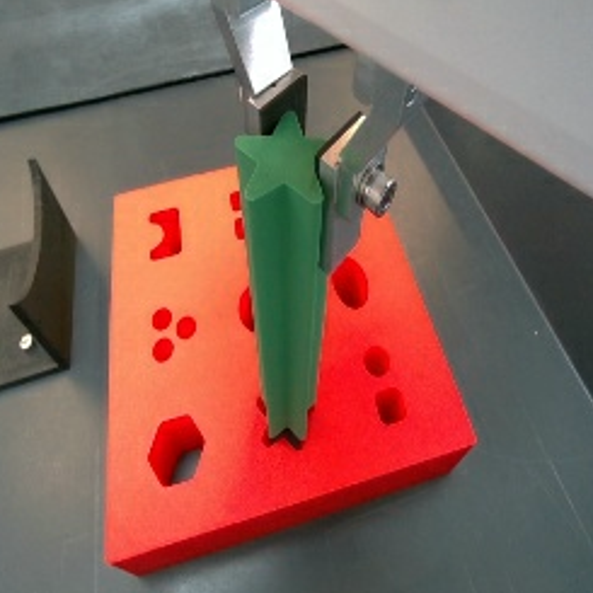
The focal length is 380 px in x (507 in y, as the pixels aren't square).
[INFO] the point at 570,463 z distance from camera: 28.3 cm
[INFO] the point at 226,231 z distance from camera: 31.4 cm
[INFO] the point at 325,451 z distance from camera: 23.6 cm
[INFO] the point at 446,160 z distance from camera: 42.5 cm
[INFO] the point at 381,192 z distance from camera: 11.8 cm
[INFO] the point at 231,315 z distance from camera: 27.9 cm
